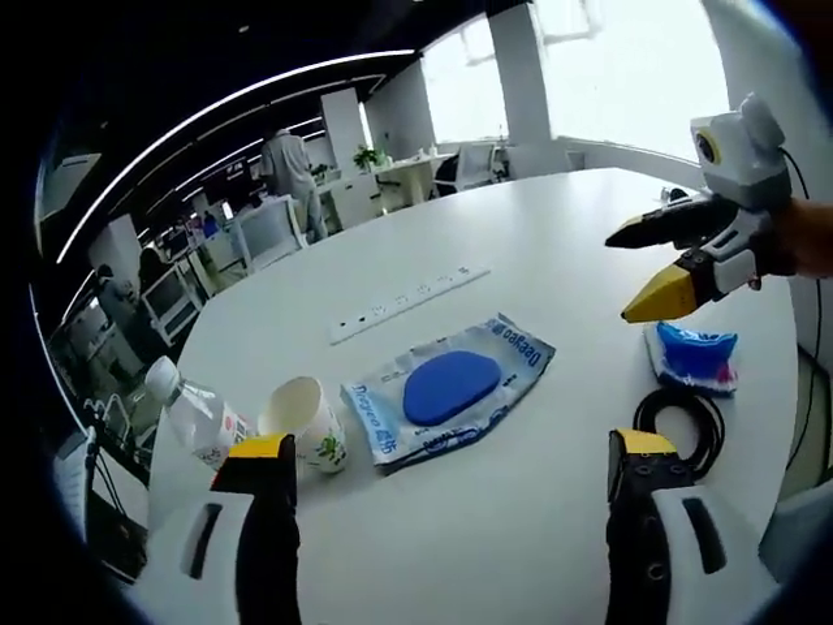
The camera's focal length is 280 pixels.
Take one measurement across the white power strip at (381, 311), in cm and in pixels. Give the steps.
Actual size ≈ 26.7 cm
Edges: (331, 335), (473, 269)
Size in the image = sqrt((473 - 331)^2 + (335 - 269)^2) = 157 px
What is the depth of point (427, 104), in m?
3.443
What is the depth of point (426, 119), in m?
3.678
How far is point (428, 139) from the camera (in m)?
3.928
